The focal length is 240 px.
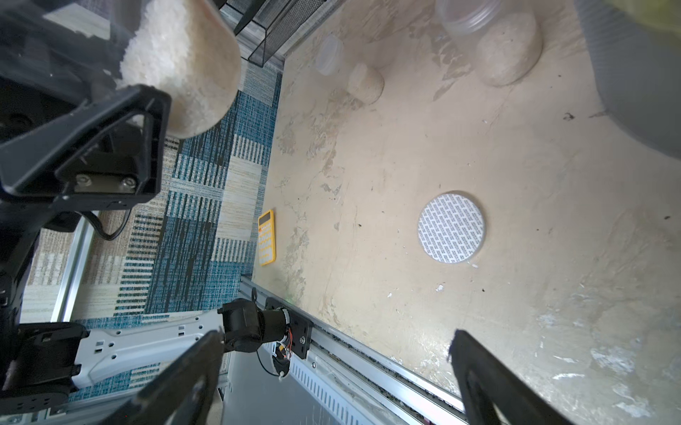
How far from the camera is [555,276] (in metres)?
0.235

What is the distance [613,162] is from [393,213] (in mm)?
236

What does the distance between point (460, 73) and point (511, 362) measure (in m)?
0.341

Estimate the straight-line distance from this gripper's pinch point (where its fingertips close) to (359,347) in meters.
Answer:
0.343

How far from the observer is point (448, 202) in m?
0.316

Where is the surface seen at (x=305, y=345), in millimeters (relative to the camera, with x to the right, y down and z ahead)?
(-63, 255, 484)

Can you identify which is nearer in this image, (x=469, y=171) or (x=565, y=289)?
(x=565, y=289)

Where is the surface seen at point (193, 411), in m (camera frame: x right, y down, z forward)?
(-0.048, 0.063, 0.081)

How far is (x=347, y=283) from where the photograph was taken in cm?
43.7

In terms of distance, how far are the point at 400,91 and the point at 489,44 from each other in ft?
0.610

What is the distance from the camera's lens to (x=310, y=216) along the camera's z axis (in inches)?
22.01

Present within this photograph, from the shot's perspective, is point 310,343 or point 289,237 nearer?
point 310,343

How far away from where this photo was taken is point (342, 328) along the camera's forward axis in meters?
0.428

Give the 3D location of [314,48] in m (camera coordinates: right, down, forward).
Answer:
(-0.063, -0.427, 0.678)

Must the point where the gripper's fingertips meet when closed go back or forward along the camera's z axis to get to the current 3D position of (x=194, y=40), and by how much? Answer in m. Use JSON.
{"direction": "forward", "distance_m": 0.028}

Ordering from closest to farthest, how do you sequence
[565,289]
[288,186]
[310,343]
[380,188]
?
1. [565,289]
2. [380,188]
3. [310,343]
4. [288,186]

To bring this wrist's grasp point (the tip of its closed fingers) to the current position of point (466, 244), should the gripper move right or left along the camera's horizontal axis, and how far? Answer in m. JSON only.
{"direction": "right", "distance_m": 0.159}

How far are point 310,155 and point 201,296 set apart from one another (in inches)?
20.97

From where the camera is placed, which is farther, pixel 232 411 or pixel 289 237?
pixel 232 411

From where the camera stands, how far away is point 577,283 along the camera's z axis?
223mm

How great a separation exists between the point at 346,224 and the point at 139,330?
1.274 ft

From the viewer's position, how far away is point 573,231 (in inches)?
9.05

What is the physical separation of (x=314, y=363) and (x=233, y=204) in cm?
53.7

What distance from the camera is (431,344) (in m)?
0.309

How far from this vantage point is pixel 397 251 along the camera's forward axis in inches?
14.52

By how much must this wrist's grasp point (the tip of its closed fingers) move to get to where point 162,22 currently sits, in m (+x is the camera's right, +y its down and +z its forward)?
(-0.089, -0.139, 0.025)

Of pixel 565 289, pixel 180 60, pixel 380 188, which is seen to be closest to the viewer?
pixel 180 60
